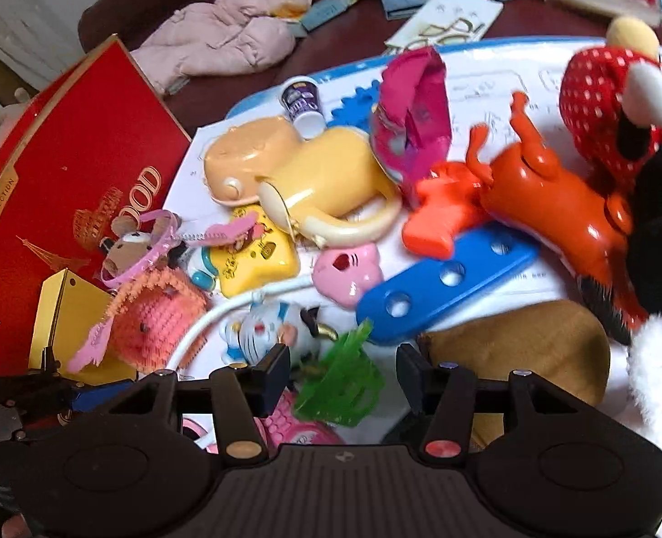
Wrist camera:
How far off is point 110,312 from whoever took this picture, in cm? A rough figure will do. 23 cm
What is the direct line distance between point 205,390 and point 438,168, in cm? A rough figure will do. 22 cm
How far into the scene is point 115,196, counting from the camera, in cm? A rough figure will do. 33 cm
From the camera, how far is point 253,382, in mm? 110 mm
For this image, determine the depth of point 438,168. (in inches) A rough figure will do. 9 in
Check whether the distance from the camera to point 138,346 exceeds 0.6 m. no
